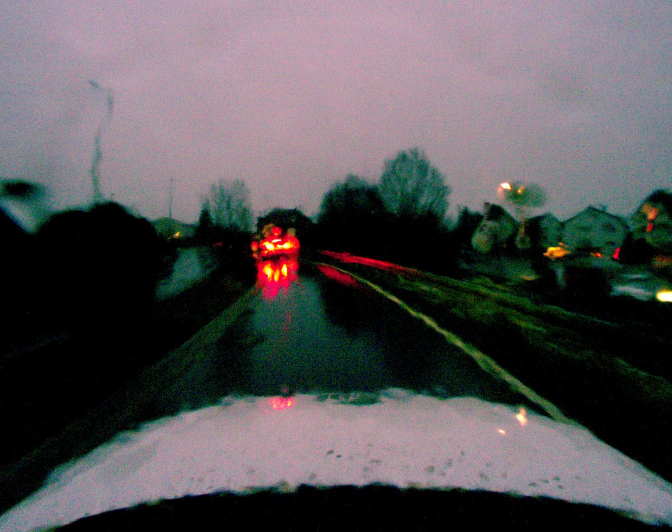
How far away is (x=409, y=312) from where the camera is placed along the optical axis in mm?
8727

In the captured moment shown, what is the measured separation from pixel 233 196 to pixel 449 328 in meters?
9.58

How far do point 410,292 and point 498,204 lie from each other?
5257 mm

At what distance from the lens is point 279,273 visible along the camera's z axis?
35.7 metres

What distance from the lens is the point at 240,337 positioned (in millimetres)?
6764

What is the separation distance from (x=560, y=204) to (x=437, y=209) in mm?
15712

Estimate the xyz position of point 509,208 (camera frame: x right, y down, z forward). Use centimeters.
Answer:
(303, -99, 691)

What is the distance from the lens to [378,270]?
19.3 meters

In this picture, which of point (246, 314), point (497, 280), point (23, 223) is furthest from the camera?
point (497, 280)

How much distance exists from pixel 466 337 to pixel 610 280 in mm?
21292

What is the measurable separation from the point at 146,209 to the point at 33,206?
45.9 feet

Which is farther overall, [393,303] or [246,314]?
[393,303]

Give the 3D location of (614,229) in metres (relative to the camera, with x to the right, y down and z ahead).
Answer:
(51.76, -6.61, 73.38)

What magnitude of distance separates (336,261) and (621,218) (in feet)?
229

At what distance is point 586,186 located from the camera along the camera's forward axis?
6.46 meters

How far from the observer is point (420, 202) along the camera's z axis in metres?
22.8

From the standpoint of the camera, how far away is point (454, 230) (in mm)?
41605

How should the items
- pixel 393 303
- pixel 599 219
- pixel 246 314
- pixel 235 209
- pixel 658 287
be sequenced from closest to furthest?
pixel 246 314
pixel 393 303
pixel 235 209
pixel 658 287
pixel 599 219

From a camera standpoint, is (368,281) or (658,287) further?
(658,287)

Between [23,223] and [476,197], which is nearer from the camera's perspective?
[476,197]

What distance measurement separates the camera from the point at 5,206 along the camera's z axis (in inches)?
585

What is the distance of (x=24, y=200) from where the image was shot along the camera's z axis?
1573 cm

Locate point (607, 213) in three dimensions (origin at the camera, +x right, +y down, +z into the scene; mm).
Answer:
(50672, -9676, 73761)
